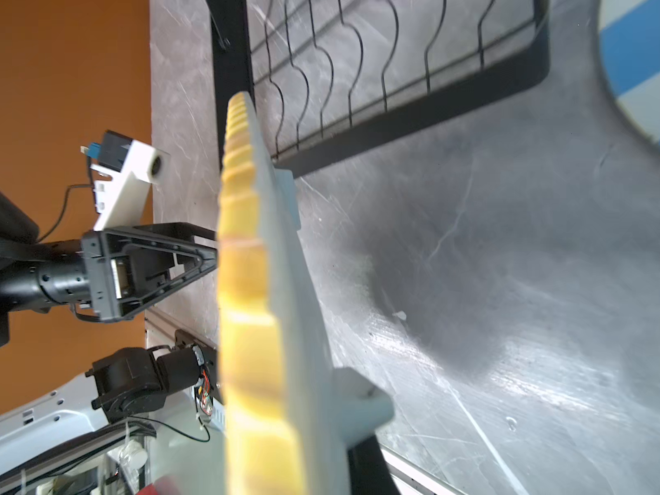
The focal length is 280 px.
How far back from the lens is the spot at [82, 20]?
57.2 cm

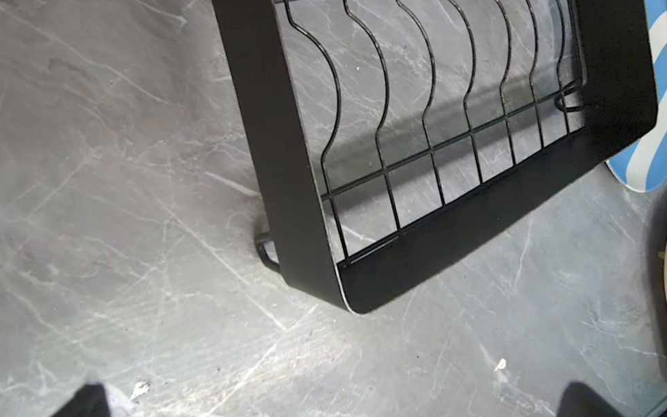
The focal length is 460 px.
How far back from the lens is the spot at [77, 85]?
18.4 cm

